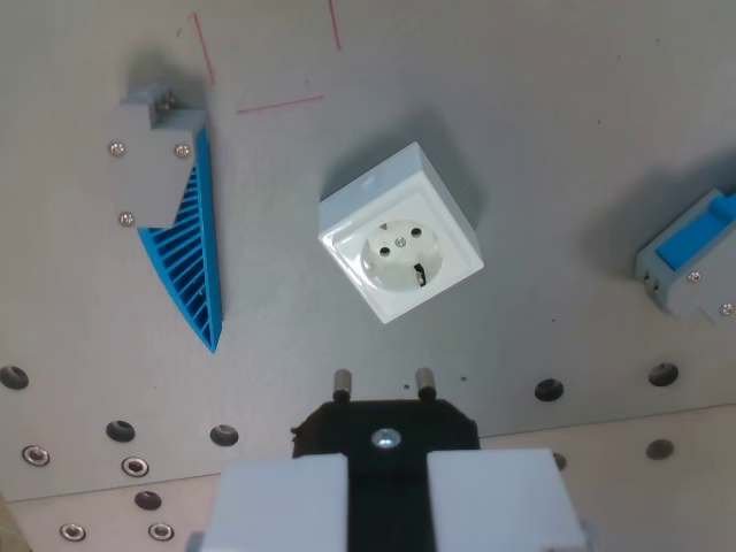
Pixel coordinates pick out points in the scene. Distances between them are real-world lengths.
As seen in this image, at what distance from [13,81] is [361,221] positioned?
185 mm

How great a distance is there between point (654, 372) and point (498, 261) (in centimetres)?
12.8

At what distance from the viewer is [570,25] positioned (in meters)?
0.34

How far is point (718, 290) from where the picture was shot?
1.187 feet

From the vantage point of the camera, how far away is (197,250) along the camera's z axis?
14.27 inches

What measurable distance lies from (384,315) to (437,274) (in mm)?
36

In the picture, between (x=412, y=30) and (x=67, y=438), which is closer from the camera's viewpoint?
(x=412, y=30)

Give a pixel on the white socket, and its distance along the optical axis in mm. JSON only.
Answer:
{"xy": [400, 232], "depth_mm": 351}

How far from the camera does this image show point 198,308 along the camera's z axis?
0.38 meters

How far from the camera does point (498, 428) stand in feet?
1.49

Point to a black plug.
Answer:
[385,428]

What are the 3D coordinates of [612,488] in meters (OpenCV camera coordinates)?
(0.162, 0.130, 0.483)

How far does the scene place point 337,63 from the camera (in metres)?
0.34

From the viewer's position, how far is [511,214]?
38.3 centimetres

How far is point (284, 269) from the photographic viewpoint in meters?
0.40

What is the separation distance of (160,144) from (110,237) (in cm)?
8.5

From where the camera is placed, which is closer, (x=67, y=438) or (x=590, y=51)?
(x=590, y=51)

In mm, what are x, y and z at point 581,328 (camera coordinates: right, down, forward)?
(123, 19, 419)

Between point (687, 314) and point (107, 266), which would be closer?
point (687, 314)
